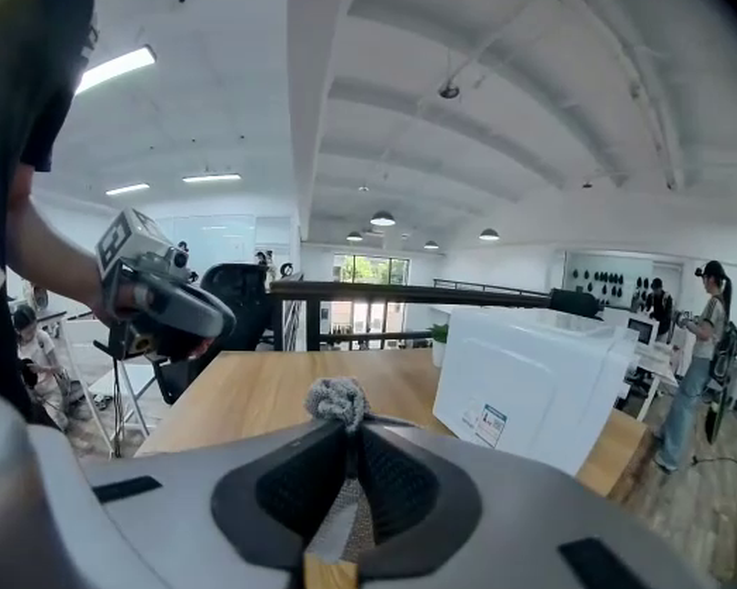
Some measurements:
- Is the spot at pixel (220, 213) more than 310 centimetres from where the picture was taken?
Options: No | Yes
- Yes
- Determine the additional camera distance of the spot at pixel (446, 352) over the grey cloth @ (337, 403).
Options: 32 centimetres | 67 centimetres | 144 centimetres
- 32 centimetres
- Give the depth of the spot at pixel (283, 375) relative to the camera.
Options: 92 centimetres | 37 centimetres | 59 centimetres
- 59 centimetres
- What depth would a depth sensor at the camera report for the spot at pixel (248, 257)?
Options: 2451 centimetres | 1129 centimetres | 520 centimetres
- 520 centimetres
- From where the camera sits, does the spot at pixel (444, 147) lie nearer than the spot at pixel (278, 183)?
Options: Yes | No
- Yes
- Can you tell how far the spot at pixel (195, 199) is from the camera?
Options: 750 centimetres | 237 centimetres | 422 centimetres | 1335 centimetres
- 422 centimetres
